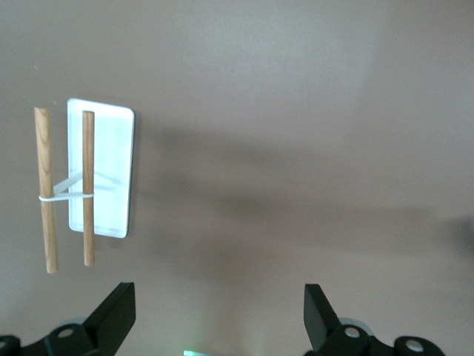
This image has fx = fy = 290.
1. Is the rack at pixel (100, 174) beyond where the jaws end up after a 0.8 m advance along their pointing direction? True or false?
False.
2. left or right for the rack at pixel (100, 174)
Confirmed: left.
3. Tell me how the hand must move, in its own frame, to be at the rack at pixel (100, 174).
Shift 0.231 m left, 0.044 m up and 0.336 m forward.
